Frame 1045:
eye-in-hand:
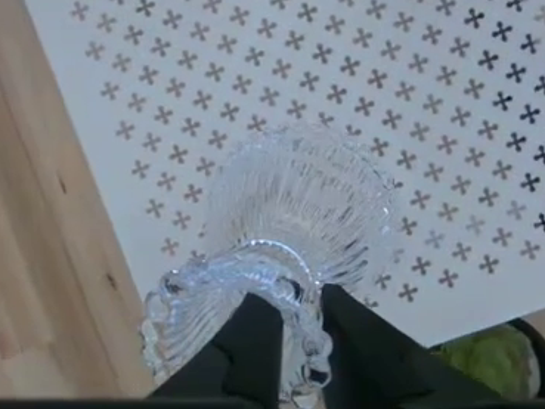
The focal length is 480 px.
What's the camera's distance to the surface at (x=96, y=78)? The depth is 18.3 centimetres.
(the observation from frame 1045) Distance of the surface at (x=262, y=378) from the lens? It's roughly 6.3 centimetres from the lens.
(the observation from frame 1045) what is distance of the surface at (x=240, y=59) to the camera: Looks like 18.2 centimetres.
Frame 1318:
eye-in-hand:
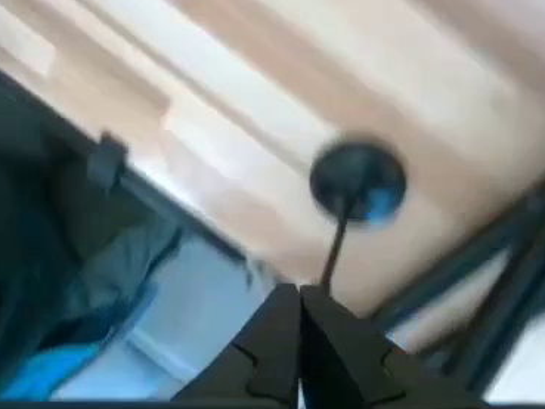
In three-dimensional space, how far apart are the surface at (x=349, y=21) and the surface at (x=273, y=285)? It comes to 21.8 centimetres.
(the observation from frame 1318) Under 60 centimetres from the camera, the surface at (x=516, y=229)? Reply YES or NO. YES
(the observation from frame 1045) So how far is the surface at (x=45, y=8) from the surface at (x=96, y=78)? Somewhere around 3.3 centimetres.
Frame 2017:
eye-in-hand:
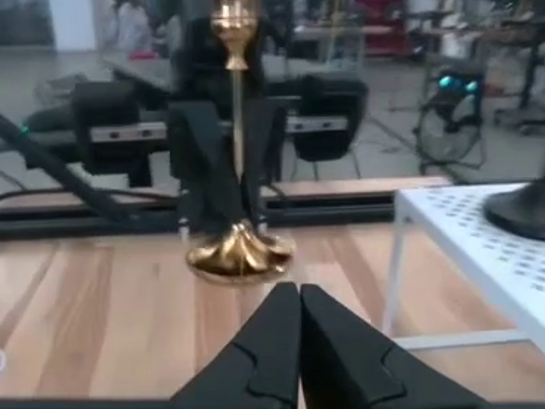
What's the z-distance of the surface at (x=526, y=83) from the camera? Close to 449.3 centimetres.
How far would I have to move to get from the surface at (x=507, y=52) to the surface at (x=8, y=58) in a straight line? That's roughly 447.2 centimetres.
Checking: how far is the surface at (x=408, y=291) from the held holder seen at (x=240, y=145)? Roughly 33.0 centimetres.
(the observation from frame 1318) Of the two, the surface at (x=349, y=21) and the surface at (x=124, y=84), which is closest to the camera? The surface at (x=349, y=21) is nearer the lens.
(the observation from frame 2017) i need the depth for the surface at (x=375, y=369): Close to 6.5 centimetres.
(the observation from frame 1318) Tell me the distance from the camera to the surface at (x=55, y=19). Roughly 36.0 centimetres.
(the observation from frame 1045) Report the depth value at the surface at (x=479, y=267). Somewhere near 18.5 centimetres.
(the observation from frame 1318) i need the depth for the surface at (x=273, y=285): It's roughly 41.0 centimetres from the lens.
